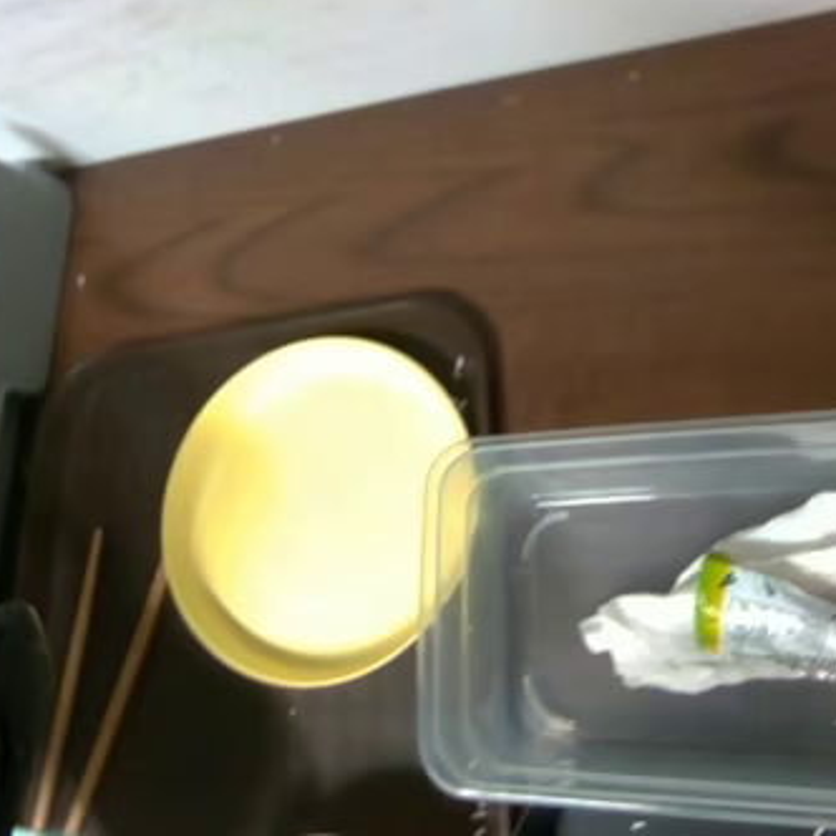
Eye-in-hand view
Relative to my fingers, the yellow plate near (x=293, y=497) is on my left.
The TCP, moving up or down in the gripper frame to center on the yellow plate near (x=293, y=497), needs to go 0.180 meters down.
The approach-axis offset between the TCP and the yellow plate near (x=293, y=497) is 0.318 meters.
